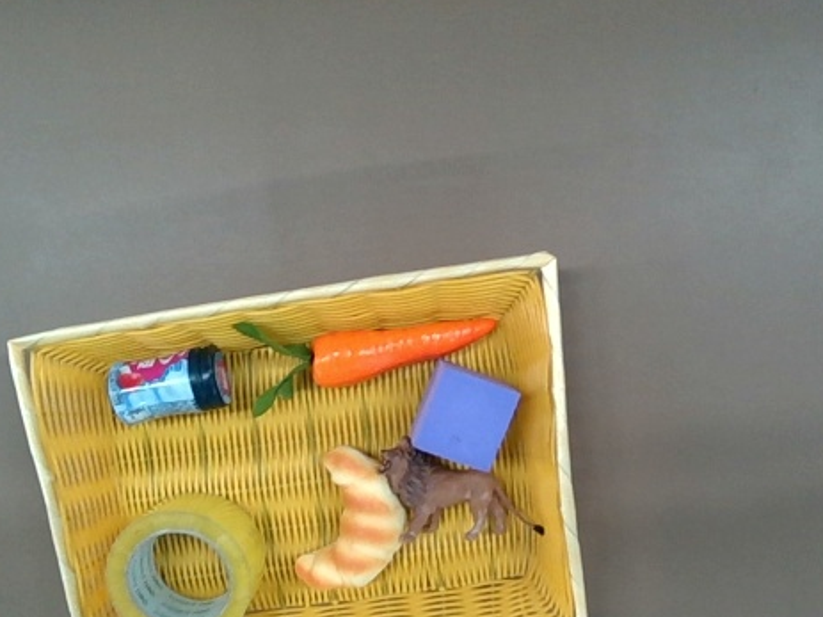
Suppose a fan blew on the tape from the side that faces the centre of the picture. Which way would it get pushed, left or right?
left
Once the photo is flipped left to right, which side of the frame holds the tape, right or left?
right
